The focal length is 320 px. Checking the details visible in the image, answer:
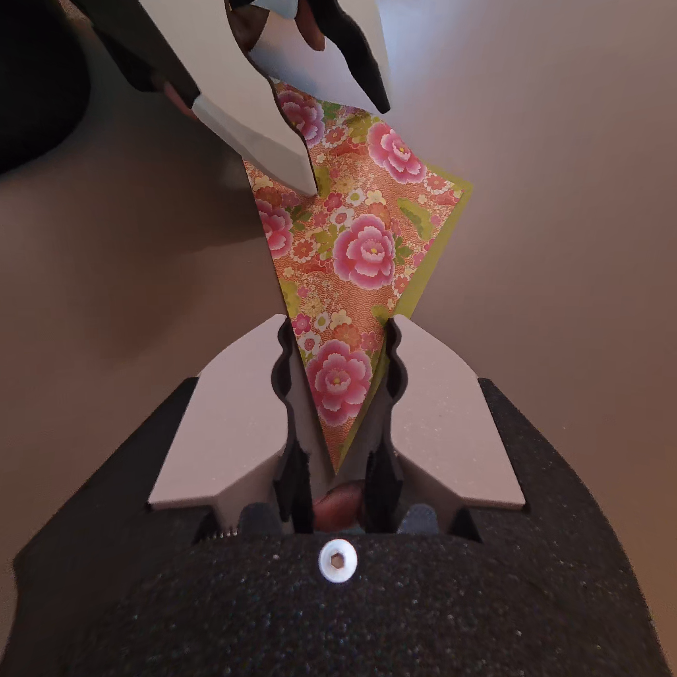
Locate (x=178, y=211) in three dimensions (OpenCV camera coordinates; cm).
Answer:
(-7.7, -6.2, 15.7)

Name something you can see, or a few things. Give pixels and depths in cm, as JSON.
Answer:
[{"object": "paper", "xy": [358, 255], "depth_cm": 14.1}]

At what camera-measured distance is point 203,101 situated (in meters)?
0.11

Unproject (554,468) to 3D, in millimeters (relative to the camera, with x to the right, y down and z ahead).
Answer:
(47, 28, 68)

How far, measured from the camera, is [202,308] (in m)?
0.15

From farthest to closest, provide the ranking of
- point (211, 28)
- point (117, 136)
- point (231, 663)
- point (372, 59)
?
point (117, 136) → point (372, 59) → point (211, 28) → point (231, 663)

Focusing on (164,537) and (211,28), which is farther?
(211,28)

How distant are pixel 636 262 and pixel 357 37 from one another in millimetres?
166

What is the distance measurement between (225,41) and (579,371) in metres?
0.19

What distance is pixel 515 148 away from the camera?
0.544 feet

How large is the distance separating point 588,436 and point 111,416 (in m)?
0.21

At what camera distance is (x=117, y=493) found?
6.4cm

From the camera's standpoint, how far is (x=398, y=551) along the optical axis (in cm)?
5.1

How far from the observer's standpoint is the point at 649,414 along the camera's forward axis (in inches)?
5.65

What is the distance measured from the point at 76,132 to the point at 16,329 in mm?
101

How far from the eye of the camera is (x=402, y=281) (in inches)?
5.98

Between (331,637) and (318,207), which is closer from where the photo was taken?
(331,637)

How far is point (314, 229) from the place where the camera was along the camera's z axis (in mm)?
150
